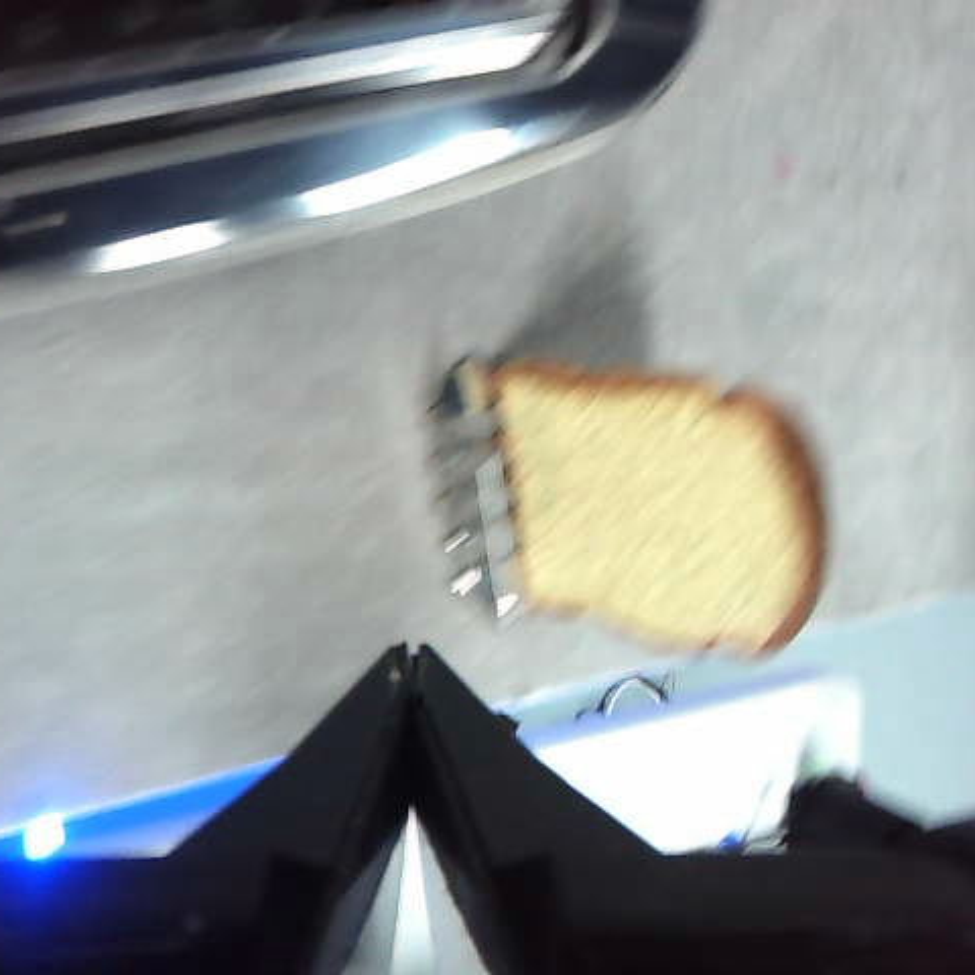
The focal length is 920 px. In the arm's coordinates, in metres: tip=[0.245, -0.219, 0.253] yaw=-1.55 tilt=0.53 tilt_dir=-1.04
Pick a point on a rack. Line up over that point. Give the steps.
Rack: pixel (472, 488)
Going straight down, the gripper lands at: (120, 501)
Gap right in the image ~ 0.155 m
Gap up in the image ~ -0.004 m
Image right, in the arm's axes = (cos(yaw), sin(yaw)) = (cos(-1.55), sin(-1.55)) = (0.021, -1.000)
Image up, in the arm's axes = (-sin(yaw), cos(yaw)) = (1.000, 0.021)
Move = gap right * image right + gap up * image up = 0.155 * (0.021, -1.000) + (-0.004) * (1.000, 0.021) = (-0.001, -0.155) m
Target = tip + move = (0.245, -0.219) + (-0.001, -0.155) = (0.244, -0.374) m
Length of the move = sqrt((-0.001)**2 + (-0.155)**2) = 0.155 m
Lined up before moving (within 0.02 m)? 0.155 >= 0.02, so no
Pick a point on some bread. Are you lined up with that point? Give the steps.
Bread: pixel (659, 508)
Going straight down, the gripper lands at: (120, 501)
Gap right in the image ~ 0.189 m
Gap up in the image ~ -0.006 m
Image right, in the arm's axes = (cos(yaw), sin(yaw)) = (cos(-1.55), sin(-1.55)) = (0.021, -1.000)
Image up, in the arm's axes = (-sin(yaw), cos(yaw)) = (1.000, 0.021)
Move = gap right * image right + gap up * image up = 0.189 * (0.021, -1.000) + (-0.006) * (1.000, 0.021) = (-0.002, -0.189) m
Target = tip + move = (0.245, -0.219) + (-0.002, -0.189) = (0.243, -0.408) m
Length of the move = sqrt((-0.002)**2 + (-0.189)**2) = 0.189 m
Lined up (within 0.02 m)? 0.189 >= 0.02, so no
